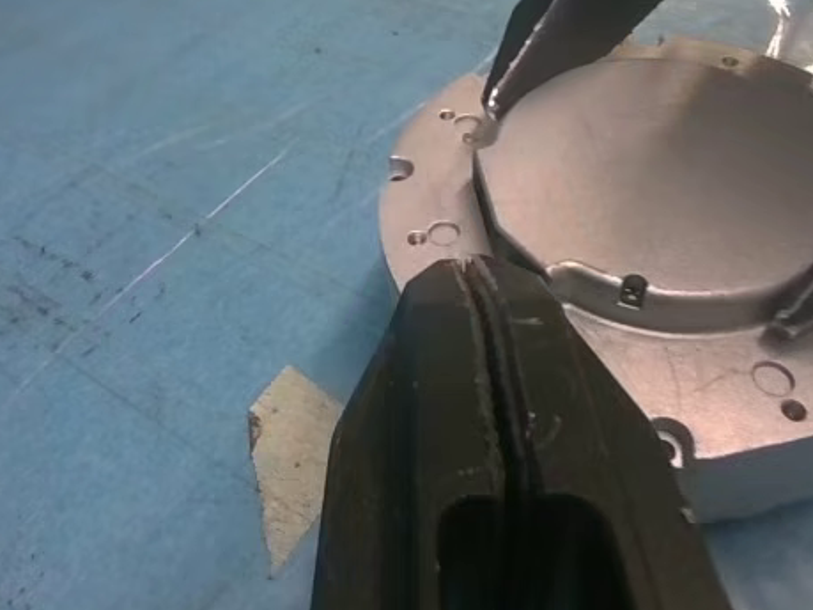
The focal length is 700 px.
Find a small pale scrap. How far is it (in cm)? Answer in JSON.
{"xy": [291, 419], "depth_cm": 13.6}
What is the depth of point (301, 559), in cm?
11.8
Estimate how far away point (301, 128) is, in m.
0.199
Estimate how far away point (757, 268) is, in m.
0.098
